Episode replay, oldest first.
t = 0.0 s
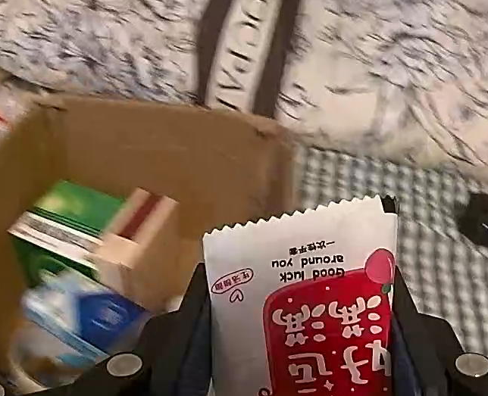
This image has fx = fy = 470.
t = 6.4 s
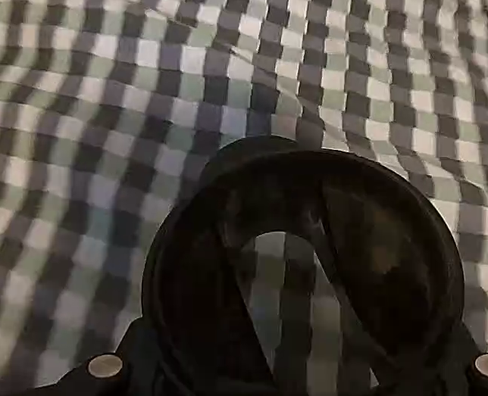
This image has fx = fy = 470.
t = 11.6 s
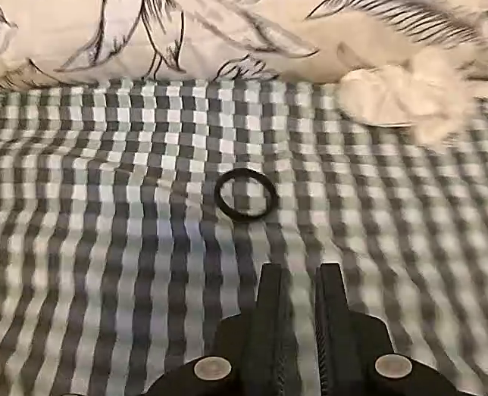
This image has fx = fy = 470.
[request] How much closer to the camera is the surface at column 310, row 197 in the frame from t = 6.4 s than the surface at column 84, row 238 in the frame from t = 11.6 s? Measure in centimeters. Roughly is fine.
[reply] 15 cm
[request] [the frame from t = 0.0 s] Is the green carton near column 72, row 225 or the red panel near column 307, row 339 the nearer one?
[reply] the red panel
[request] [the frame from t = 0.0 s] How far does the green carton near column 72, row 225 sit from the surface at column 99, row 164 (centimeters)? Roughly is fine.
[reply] 8 cm
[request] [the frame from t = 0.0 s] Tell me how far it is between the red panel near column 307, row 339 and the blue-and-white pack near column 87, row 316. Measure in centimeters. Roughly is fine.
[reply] 22 cm
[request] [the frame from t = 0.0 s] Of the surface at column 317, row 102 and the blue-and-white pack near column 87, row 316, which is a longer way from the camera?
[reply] the surface at column 317, row 102
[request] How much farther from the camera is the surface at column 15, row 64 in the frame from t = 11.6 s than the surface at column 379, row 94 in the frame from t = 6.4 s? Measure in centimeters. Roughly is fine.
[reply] 14 cm
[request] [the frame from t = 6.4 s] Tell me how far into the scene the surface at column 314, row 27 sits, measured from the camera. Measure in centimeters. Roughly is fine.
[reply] 18 cm
